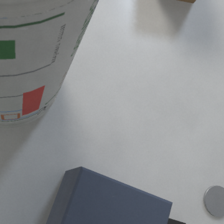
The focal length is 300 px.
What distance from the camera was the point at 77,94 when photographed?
0.202 metres

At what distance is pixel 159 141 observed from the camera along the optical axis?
0.211 m

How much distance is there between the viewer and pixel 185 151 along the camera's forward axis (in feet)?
0.706

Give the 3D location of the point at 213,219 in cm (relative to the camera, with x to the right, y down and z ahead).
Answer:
(6.8, 7.2, 21.0)

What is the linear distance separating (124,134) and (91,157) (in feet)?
0.090

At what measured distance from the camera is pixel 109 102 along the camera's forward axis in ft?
0.679

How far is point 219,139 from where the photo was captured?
0.225 meters

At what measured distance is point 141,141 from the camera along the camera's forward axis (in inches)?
8.17

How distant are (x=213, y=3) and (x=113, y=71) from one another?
0.354ft

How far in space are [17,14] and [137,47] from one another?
167mm

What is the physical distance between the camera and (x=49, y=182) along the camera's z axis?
0.183m

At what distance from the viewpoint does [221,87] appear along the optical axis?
237 mm

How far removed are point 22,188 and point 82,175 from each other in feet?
0.191

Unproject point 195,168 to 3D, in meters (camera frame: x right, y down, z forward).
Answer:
(0.057, 0.039, 0.215)
